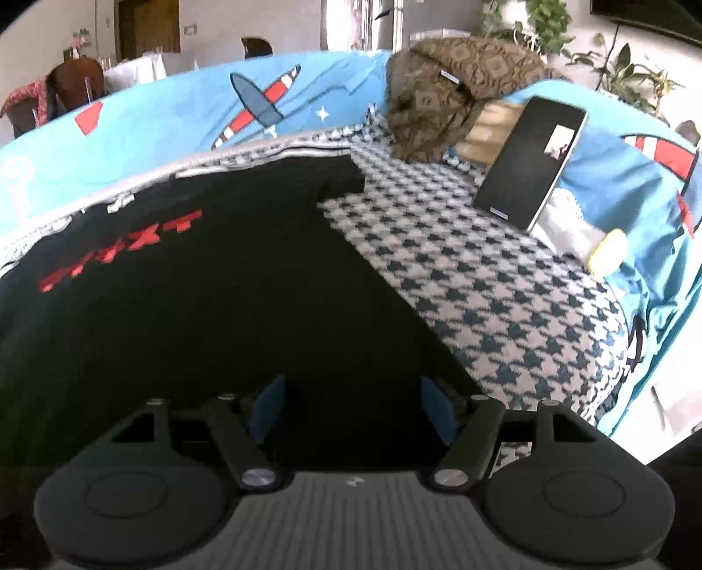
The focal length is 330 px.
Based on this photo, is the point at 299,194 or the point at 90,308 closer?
the point at 90,308

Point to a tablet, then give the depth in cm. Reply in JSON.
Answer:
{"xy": [527, 162], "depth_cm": 27.9}

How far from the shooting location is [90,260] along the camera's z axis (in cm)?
26.5

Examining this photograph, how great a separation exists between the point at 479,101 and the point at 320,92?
298 mm

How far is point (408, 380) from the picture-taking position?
0.550ft

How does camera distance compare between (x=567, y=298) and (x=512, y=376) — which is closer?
(x=512, y=376)

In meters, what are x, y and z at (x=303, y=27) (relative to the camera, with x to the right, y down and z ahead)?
(-0.581, -3.188, 2.718)

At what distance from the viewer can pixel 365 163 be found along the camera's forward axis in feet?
1.344

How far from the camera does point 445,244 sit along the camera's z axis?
26.4cm

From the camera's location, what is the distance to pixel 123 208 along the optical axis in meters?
0.333

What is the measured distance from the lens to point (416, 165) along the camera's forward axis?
409mm

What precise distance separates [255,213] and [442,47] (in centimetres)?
32.4

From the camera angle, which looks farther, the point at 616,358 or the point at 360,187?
the point at 360,187

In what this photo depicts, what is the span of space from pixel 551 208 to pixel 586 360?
159mm

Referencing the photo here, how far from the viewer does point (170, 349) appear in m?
0.184

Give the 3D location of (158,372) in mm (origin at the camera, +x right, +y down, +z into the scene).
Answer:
(-120, 42, 171)

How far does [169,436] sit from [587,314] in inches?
10.97

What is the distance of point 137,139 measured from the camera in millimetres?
404

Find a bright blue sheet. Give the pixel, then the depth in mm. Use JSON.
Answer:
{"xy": [184, 110], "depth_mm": 420}
